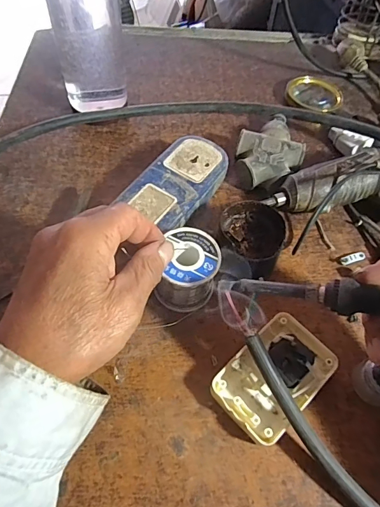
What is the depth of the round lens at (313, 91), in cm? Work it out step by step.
Edge pixels: (285, 88), (342, 99)
True size ≈ 7.2 cm
Size in the image = √((342 − 285)² + (99 − 88)²) = 58 px
Focal length ≈ 390 px
Distance = focal length × true size ÷ size in the image = 390 × 7.2 ÷ 58 = 48.4 cm
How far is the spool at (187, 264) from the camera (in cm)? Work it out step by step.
Edge pixels: (187, 227), (187, 313)
True size ≈ 7.0 cm
Size in the image = 313 − 227 = 86 px
Distance = focal length × true size ÷ size in the image = 390 × 7.0 ÷ 86 = 31.7 cm
